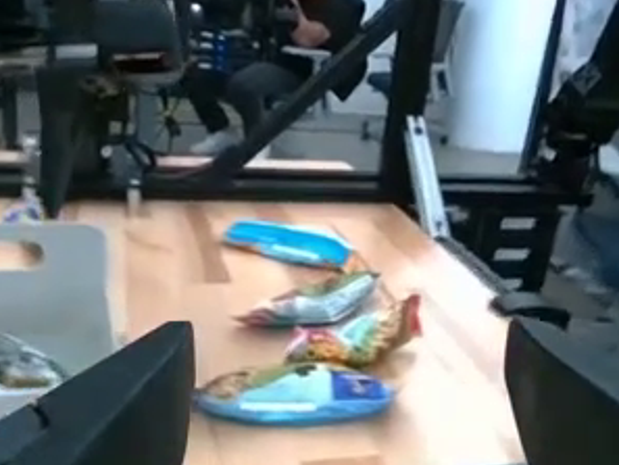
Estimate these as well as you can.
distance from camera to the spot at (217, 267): 59 cm
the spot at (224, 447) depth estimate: 37 cm
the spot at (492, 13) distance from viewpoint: 376 cm
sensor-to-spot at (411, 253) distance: 68 cm
